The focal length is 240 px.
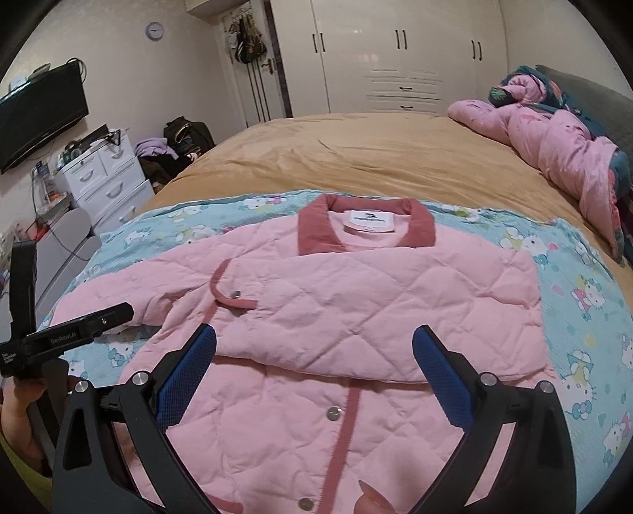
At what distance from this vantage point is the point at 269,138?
3.528ft

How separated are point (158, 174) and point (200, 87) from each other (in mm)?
1608

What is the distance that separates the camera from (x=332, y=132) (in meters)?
1.029

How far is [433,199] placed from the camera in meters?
0.477

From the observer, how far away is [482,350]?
0.194m

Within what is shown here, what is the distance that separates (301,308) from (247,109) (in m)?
3.351

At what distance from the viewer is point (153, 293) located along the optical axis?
31.3cm

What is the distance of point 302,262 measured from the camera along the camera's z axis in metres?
0.322

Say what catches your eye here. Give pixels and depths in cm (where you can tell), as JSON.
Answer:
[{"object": "blue cartoon-print blanket", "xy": [586, 301]}, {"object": "bundled pink quilt", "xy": [553, 146]}, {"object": "tan bedspread", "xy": [356, 157], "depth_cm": 71.4}, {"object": "pink quilted jacket", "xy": [356, 301], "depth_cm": 25.3}]

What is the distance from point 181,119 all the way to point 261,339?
7.844 feet

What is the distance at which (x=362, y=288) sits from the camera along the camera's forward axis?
0.262m

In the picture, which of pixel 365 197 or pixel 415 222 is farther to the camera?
pixel 365 197

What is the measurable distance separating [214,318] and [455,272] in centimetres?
30.3

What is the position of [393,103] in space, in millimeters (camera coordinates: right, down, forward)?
(791, -1572, 1977)

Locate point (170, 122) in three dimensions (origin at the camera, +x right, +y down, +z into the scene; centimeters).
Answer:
(-137.1, -131.3, 173.4)

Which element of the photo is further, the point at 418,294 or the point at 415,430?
the point at 418,294

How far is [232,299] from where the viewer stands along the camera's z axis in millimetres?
295

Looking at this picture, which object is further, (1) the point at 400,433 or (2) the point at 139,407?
(1) the point at 400,433
